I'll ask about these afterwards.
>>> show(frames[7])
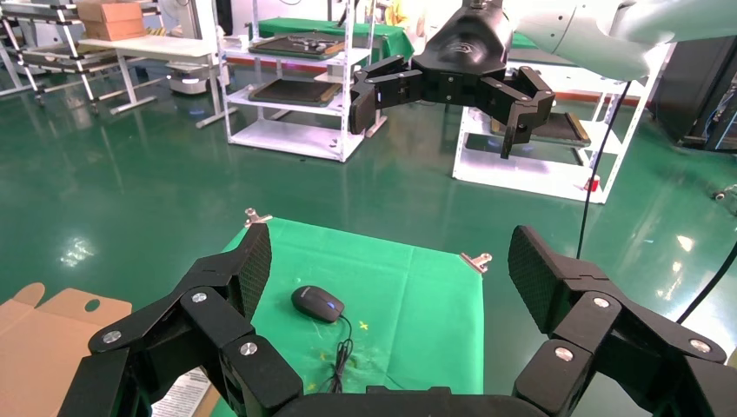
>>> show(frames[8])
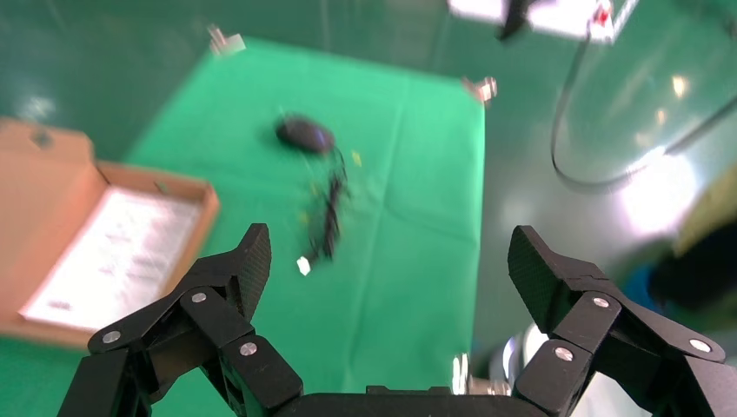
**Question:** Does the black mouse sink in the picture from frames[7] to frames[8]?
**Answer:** no

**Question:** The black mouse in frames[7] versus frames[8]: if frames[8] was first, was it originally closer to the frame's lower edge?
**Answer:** no

